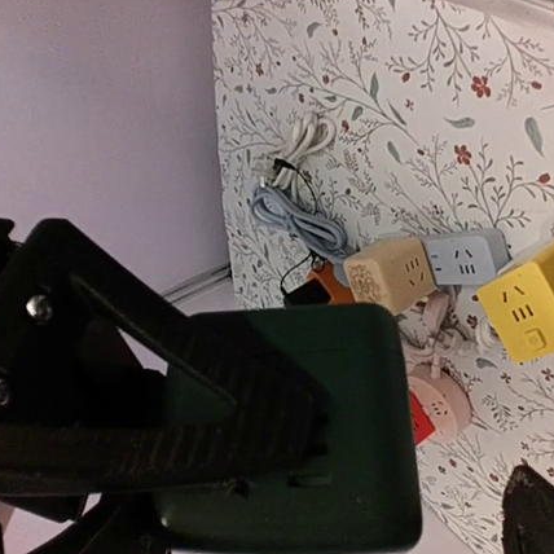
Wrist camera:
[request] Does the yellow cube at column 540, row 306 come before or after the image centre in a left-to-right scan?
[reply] after
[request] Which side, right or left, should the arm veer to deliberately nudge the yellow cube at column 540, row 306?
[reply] right
